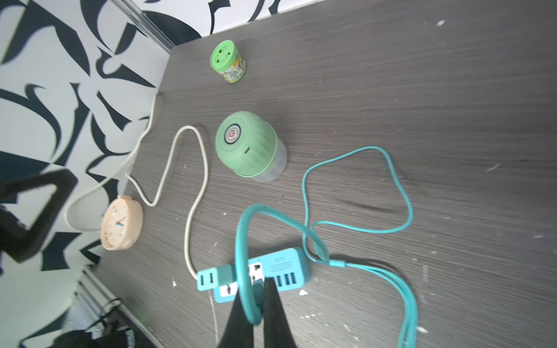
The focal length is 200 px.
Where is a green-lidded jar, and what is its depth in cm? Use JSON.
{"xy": [250, 148], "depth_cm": 25.7}
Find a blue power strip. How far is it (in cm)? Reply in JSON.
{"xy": [283, 265], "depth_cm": 27.8}
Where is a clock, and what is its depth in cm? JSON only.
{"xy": [122, 220], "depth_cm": 50.5}
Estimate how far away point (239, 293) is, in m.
0.08
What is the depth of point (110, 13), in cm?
55.3
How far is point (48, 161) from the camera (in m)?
0.51
